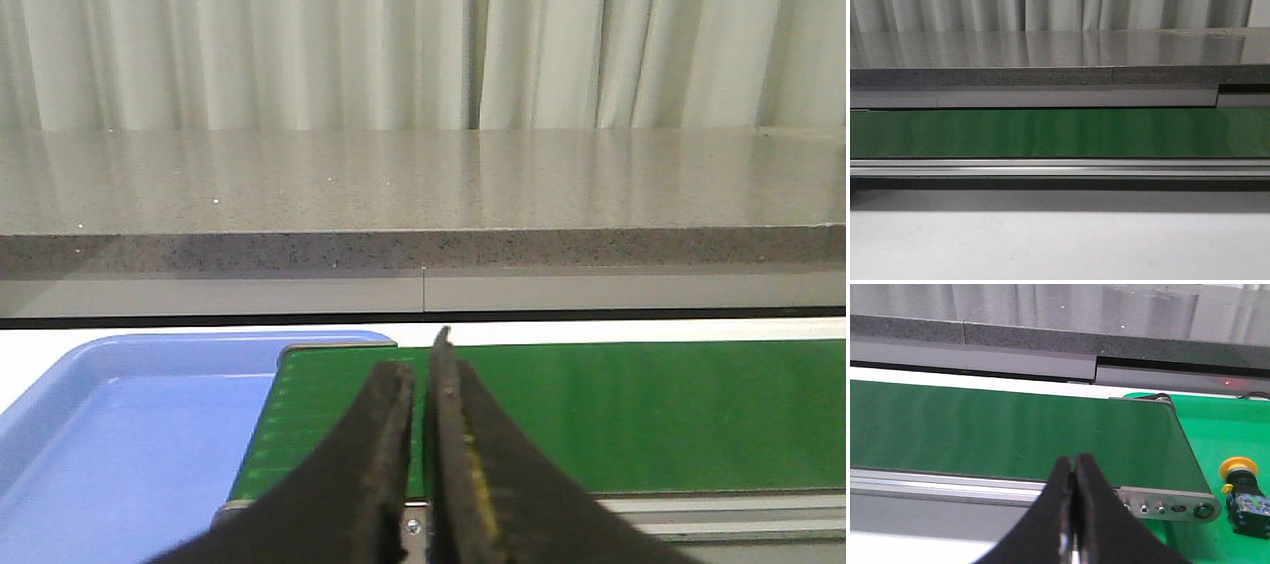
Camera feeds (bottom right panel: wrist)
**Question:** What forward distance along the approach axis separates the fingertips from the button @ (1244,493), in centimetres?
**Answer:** 17.4

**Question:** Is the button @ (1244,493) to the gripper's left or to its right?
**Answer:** right

